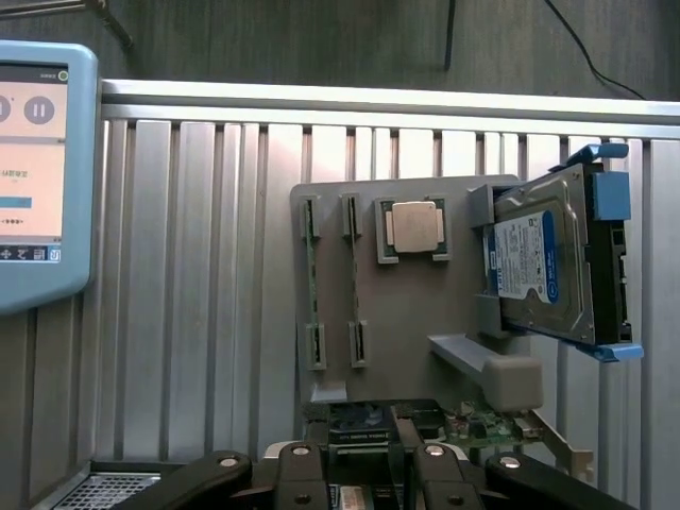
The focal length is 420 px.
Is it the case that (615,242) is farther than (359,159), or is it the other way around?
(359,159)

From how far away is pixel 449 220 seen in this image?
0.367m

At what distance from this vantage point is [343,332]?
36.6cm

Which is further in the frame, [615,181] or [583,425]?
[583,425]

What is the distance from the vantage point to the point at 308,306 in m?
0.361

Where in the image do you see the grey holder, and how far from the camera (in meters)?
(409,308), 0.370 meters

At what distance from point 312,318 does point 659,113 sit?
1.240 ft

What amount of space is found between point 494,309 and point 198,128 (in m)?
0.303

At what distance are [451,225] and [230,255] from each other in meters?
0.197

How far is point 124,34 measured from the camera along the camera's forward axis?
1.179 meters

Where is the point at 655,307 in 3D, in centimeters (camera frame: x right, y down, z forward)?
(29.6, 4.5, 38.7)

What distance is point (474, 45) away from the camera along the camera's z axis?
1.279 m

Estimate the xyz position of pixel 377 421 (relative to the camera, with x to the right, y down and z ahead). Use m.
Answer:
(0.028, 0.119, 0.307)

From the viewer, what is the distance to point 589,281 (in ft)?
0.746

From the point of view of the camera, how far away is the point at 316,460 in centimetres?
9.7

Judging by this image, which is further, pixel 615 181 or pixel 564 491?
pixel 615 181

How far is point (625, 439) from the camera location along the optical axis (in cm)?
38.3

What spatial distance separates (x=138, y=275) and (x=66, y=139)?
12.7 centimetres
